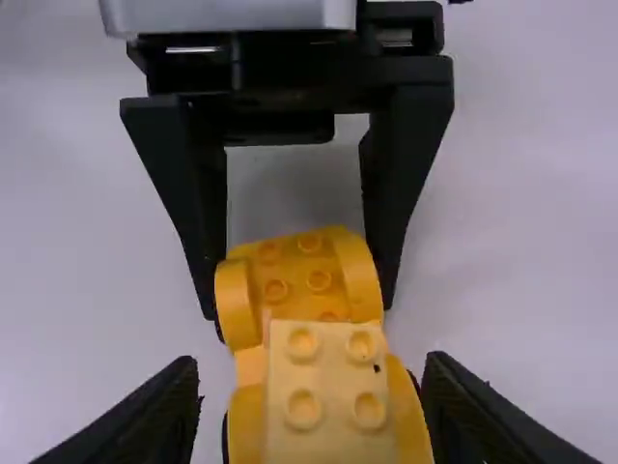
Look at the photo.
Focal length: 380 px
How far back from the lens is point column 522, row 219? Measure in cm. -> roughly 17.3 centimeters
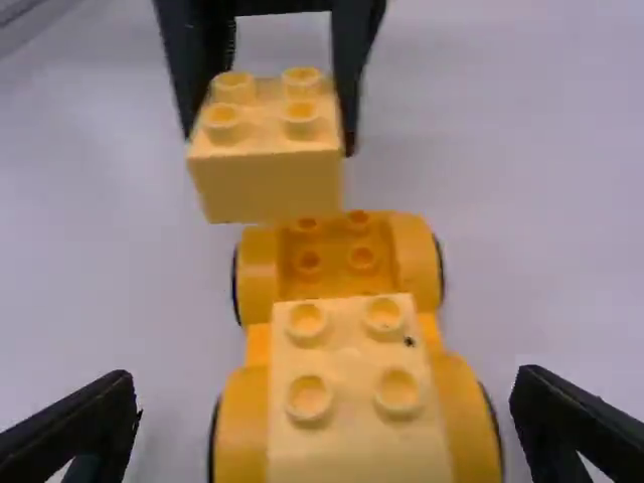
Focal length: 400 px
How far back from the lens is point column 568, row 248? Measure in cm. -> roughly 14.8 centimeters
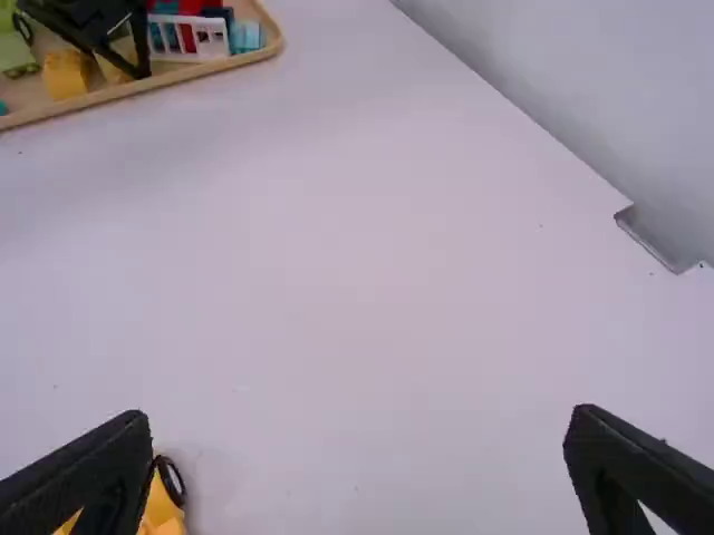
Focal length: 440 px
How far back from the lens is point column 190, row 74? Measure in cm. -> roughly 43.2 centimeters
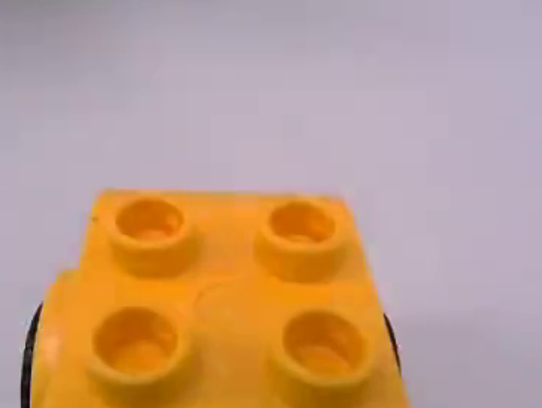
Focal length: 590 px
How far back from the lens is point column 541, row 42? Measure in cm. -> roughly 24.1 centimeters
